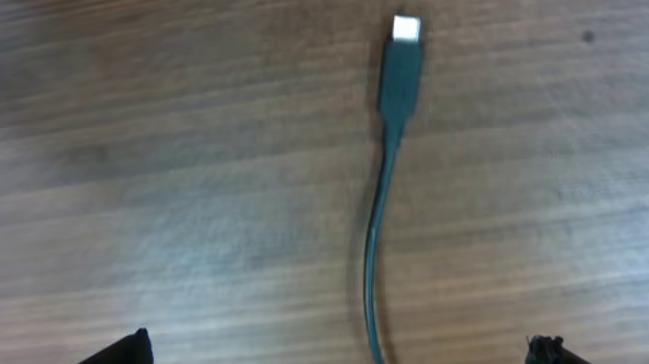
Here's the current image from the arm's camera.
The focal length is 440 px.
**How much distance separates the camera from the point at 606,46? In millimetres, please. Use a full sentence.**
In this image, the depth of the point at 606,46 is roughly 136 millimetres.

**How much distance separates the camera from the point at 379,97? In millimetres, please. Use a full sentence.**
In this image, the depth of the point at 379,97 is roughly 144 millimetres.

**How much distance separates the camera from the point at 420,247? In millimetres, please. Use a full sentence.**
In this image, the depth of the point at 420,247 is roughly 169 millimetres.

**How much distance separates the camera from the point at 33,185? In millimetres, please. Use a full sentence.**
In this image, the depth of the point at 33,185 is roughly 168 millimetres.

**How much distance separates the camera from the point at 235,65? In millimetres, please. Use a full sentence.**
In this image, the depth of the point at 235,65 is roughly 145 millimetres.

